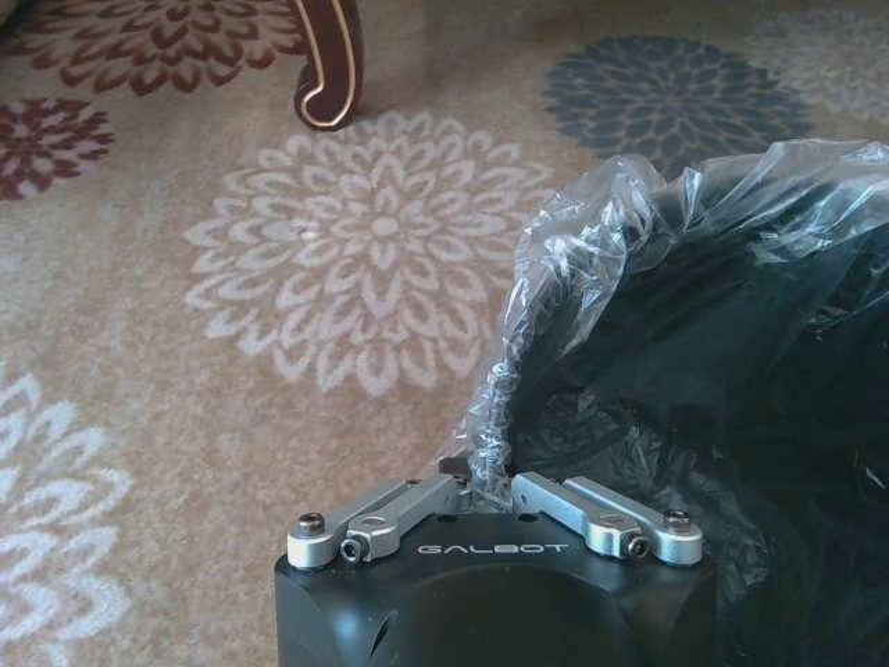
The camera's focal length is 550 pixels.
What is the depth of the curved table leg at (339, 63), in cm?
72.0
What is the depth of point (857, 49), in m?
0.87
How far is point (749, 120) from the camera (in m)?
0.77
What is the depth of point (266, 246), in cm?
62.2
